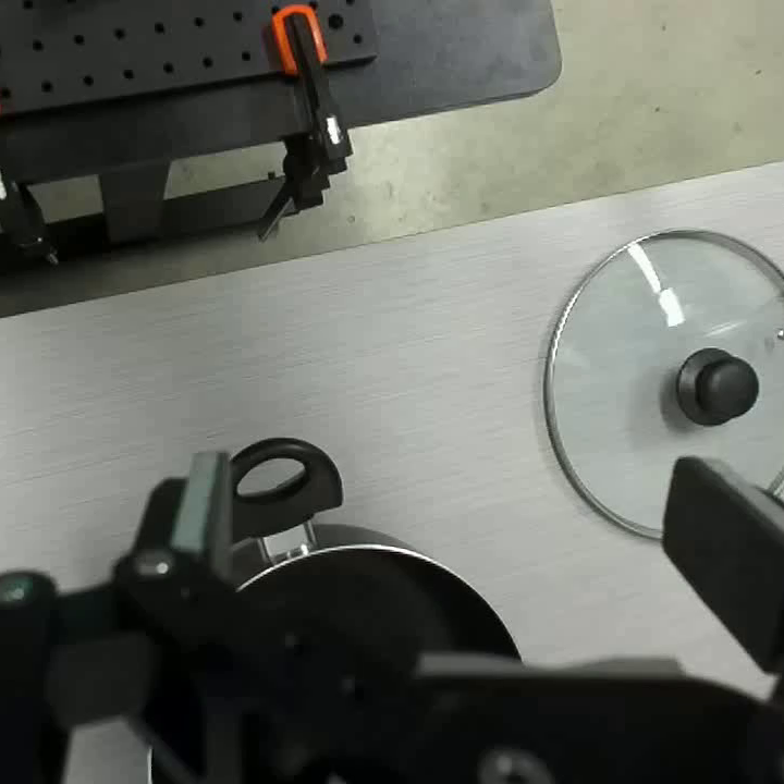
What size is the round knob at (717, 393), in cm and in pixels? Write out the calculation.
Actual size ≈ 5.9 cm
Edge pixels: (717, 348), (717, 425)
Apparent size = 425 - 348 = 77 px
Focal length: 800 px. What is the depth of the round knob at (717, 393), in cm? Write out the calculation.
Distance from the camera = focal length × actual size / apparent size = 800 × 5.9 / 77 = 61.3 cm
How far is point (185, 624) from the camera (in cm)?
10.3
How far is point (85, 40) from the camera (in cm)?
53.5
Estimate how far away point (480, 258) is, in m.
0.608
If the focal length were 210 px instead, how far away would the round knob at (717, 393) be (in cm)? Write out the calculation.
Distance from the camera = focal length × actual size / apparent size = 210 × 5.9 / 77 = 16.1 cm
